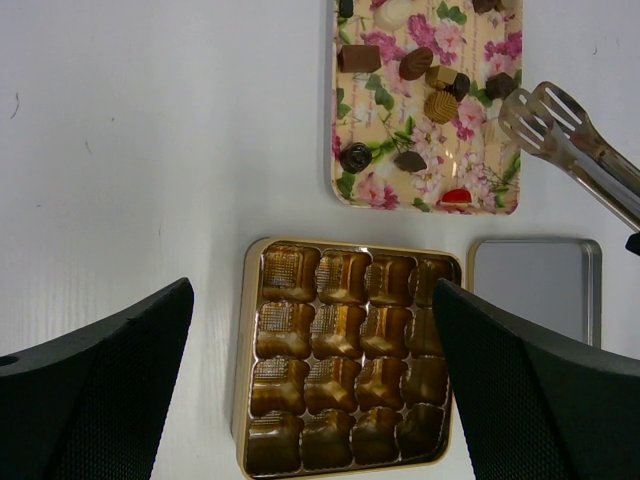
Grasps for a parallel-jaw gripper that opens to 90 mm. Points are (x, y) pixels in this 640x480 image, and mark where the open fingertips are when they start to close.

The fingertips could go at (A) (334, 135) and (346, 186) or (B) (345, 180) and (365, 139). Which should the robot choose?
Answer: B

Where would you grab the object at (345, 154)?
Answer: [[342, 181], [367, 138]]

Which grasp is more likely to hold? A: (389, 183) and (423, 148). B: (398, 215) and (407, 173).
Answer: A

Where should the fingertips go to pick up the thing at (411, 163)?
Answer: [[399, 181], [413, 146]]

